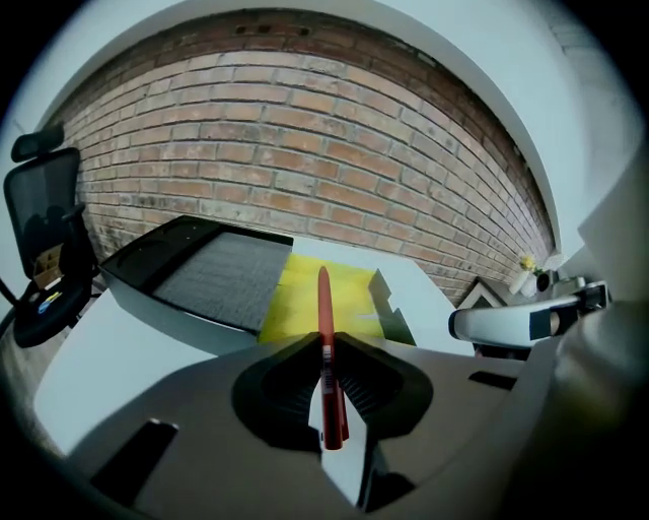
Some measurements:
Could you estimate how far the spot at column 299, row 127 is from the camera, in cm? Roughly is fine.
33 centimetres or so.
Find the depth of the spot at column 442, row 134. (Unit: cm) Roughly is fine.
Depth: 34 centimetres.
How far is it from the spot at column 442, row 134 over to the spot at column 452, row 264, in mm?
It's about 570 millimetres.
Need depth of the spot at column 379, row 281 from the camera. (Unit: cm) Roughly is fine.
It's about 30 centimetres away.
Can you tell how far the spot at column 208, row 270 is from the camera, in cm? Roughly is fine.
The depth is 18 centimetres.
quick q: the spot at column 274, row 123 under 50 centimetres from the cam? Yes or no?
yes
